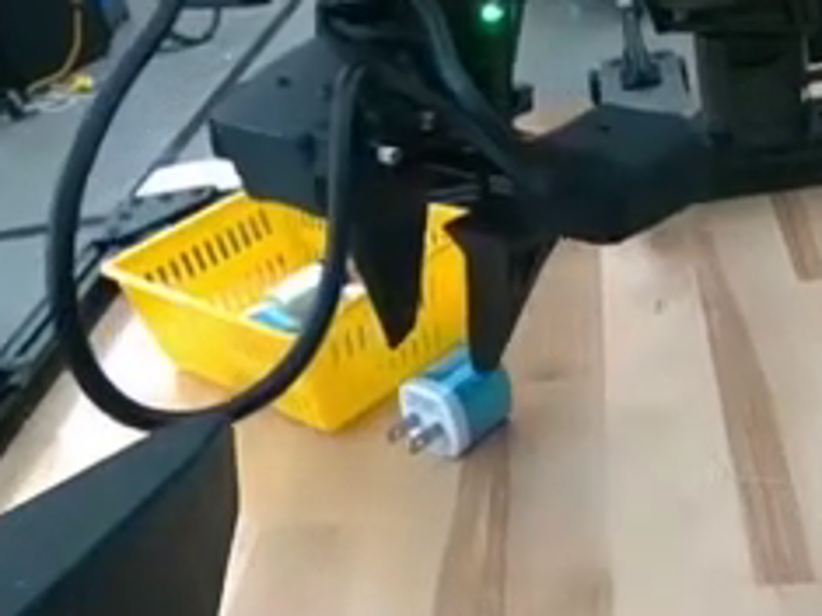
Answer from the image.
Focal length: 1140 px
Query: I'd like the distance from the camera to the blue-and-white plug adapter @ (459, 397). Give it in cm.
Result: I'd say 42.8 centimeters.
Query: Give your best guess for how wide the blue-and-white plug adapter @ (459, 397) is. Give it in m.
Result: 0.043 meters or so.
